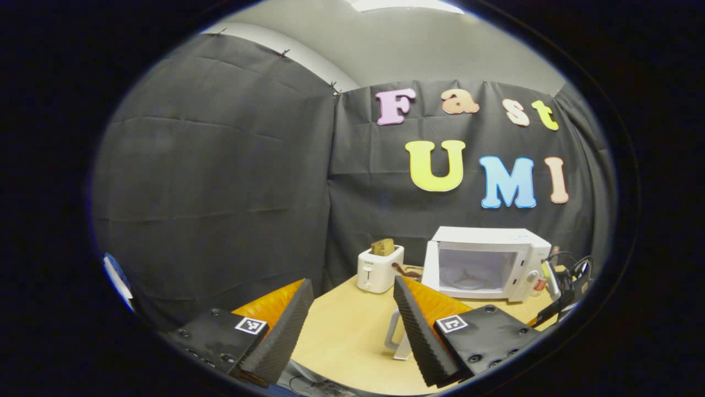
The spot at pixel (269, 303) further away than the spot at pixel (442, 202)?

no

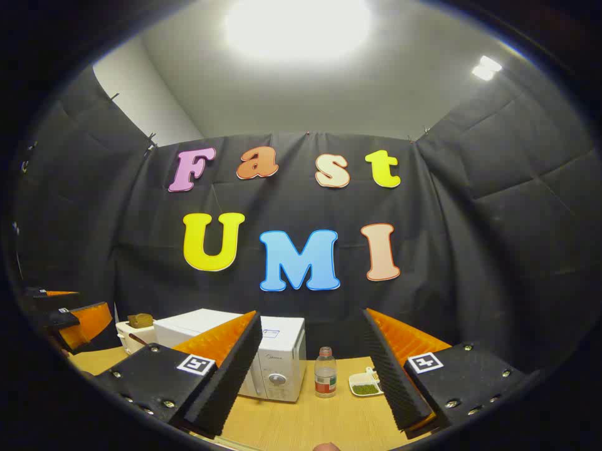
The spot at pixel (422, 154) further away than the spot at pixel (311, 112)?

no

